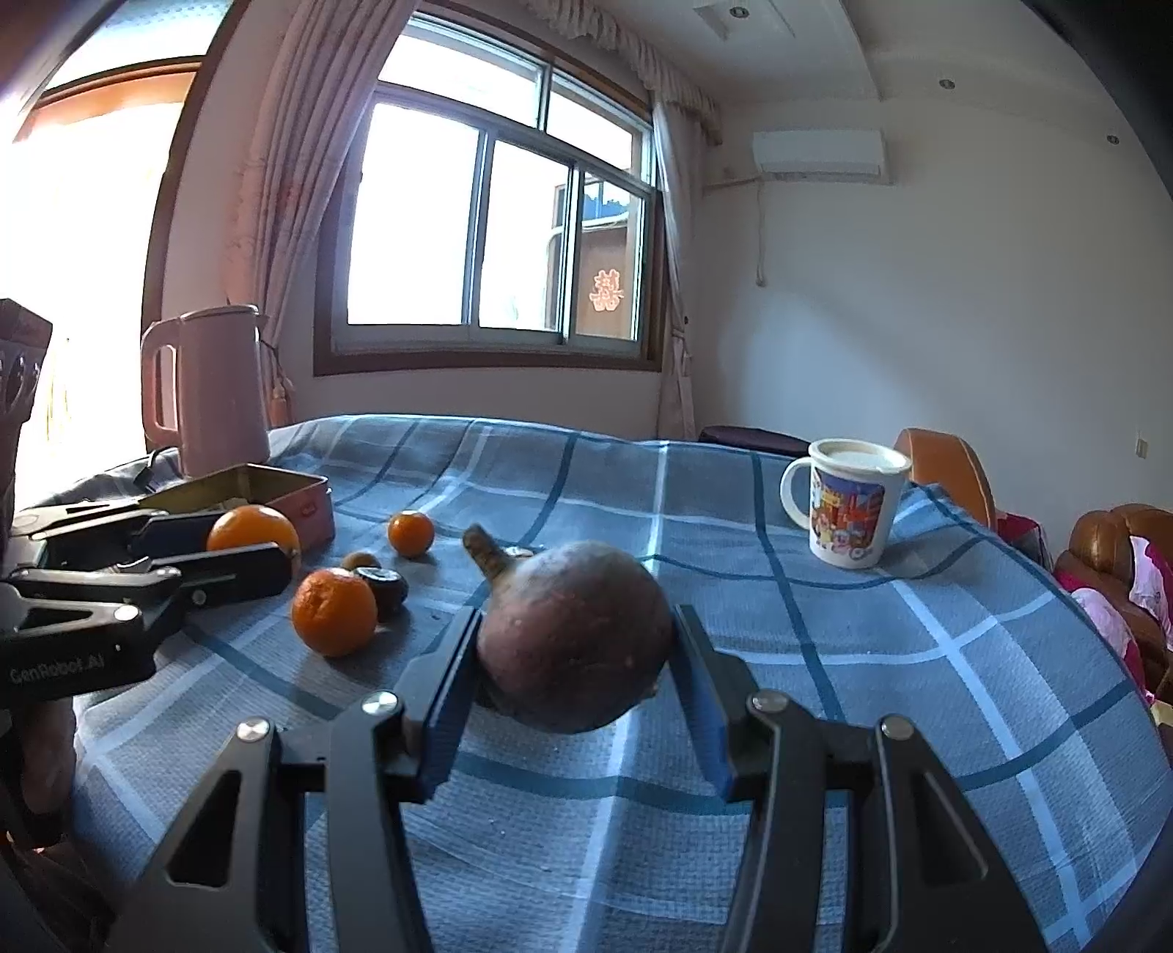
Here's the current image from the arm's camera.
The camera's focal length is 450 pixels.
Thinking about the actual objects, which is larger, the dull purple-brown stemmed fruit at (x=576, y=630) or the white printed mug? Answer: The white printed mug
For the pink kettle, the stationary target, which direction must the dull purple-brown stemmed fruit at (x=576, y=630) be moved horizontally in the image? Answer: Left
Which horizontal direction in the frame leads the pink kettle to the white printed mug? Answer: Right
